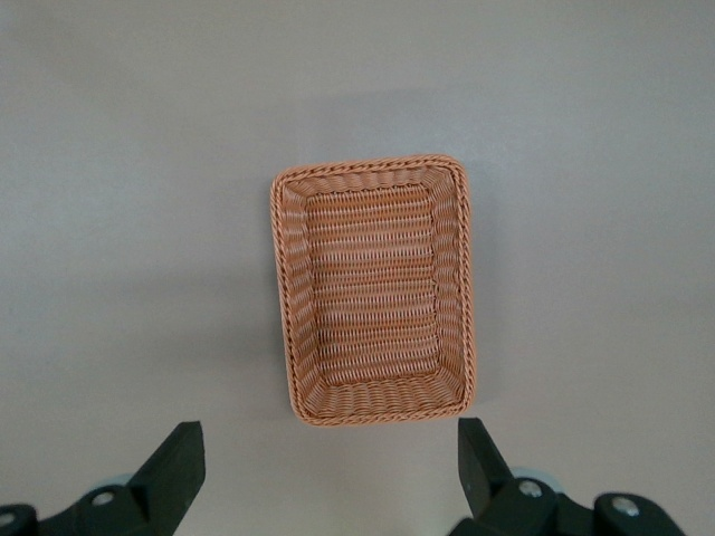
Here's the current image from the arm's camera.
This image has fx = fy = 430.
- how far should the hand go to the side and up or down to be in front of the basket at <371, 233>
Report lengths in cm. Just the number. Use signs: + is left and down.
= -3.0, -5.8
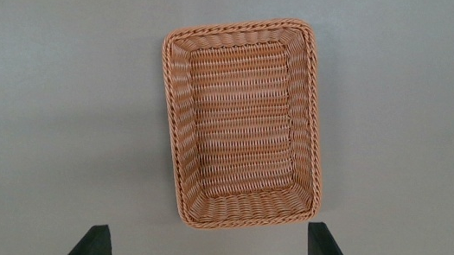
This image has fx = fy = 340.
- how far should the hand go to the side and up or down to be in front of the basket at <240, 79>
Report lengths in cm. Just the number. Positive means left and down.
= -3.0, -5.8
